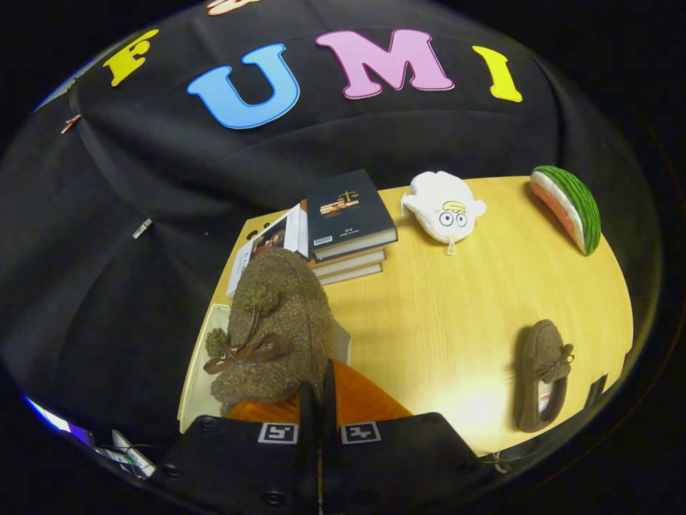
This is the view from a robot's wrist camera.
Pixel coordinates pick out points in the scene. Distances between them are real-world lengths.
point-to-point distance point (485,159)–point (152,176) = 122.7 cm
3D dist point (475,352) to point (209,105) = 96.7 cm
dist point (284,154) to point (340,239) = 45.1 cm
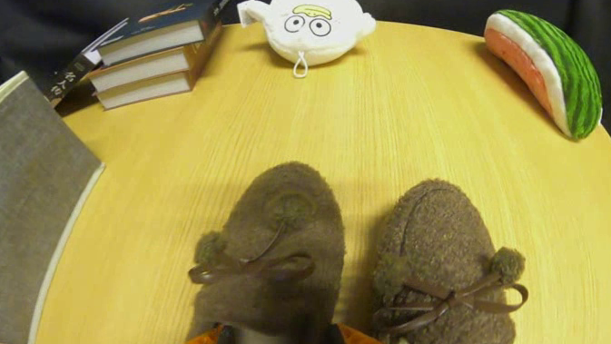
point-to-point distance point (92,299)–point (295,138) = 27.0 cm
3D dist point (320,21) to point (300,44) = 4.8 cm
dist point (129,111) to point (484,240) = 47.4 cm
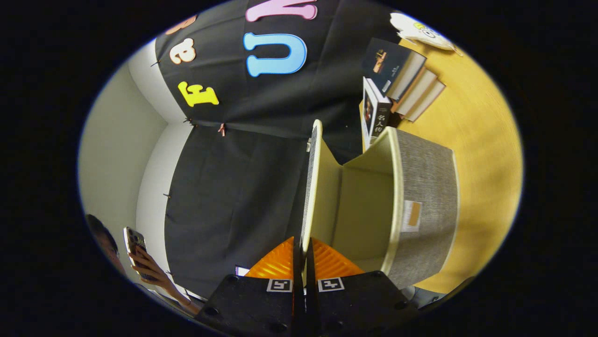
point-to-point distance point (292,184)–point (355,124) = 60.7 cm
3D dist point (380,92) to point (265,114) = 85.2 cm
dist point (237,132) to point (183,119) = 71.6 cm
